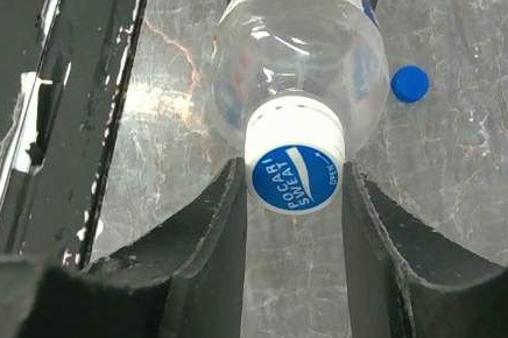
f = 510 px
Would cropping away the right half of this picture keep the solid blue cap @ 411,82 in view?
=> no
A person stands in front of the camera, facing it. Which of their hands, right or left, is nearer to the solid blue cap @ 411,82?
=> left
